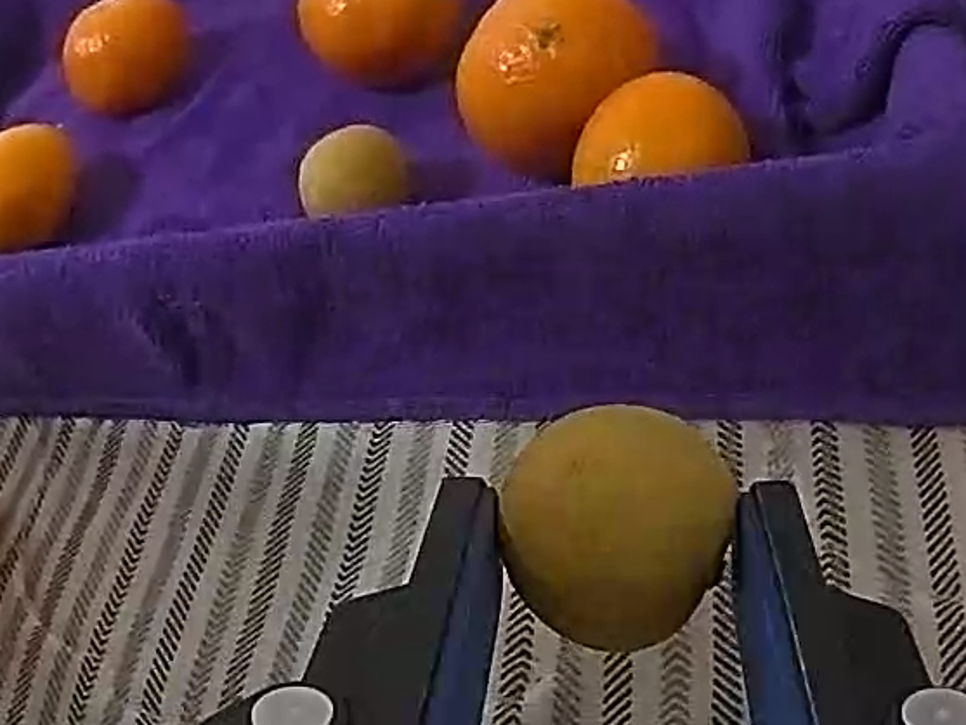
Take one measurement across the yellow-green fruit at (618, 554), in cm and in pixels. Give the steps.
True span ≈ 2.8 cm
Edge pixels: (618, 406), (618, 653)
Apparent span = 653 - 406 = 247 px
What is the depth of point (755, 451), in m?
0.169
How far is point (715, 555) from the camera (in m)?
0.113
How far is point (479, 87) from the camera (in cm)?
21.2
